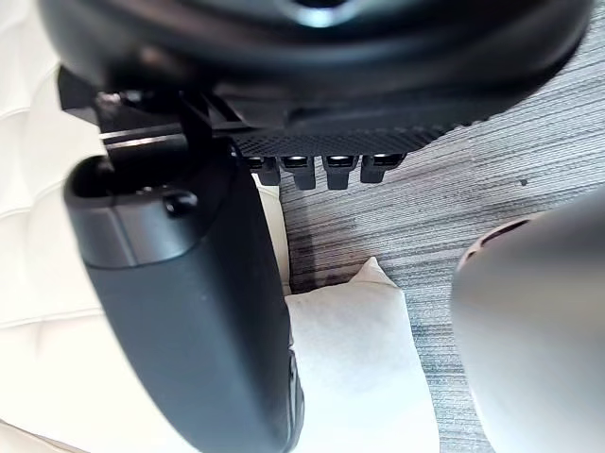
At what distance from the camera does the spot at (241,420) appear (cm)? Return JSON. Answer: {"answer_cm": 6.9}
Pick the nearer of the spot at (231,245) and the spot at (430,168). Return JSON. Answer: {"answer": "spot at (231,245)"}
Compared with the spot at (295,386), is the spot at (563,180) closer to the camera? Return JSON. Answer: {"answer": false}
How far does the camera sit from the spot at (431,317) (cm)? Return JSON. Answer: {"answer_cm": 53.9}
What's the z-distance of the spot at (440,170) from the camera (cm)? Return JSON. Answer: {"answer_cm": 53.5}
